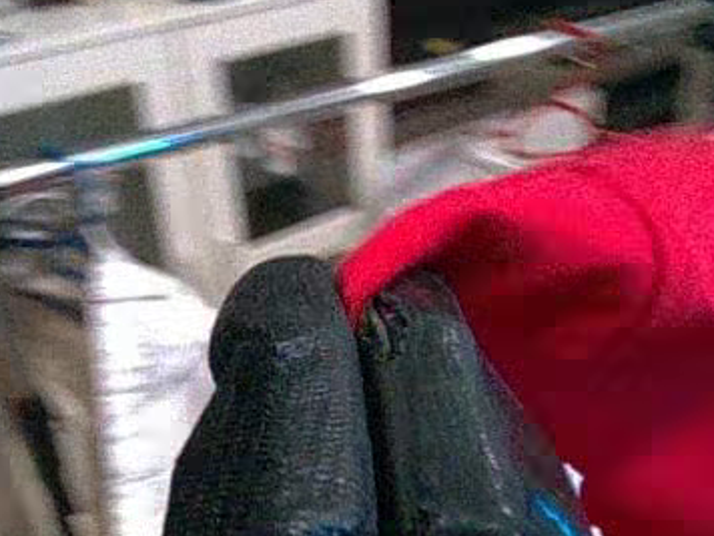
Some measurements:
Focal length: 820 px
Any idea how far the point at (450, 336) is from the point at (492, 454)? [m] 0.013m
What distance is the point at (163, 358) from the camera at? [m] 0.544m
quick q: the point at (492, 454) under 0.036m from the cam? no
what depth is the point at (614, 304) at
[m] 0.092m
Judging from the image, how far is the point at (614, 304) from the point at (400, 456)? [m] 0.038m
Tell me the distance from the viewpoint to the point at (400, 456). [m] 0.066m
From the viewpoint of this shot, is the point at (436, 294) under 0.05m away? no
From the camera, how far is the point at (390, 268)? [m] 0.083m
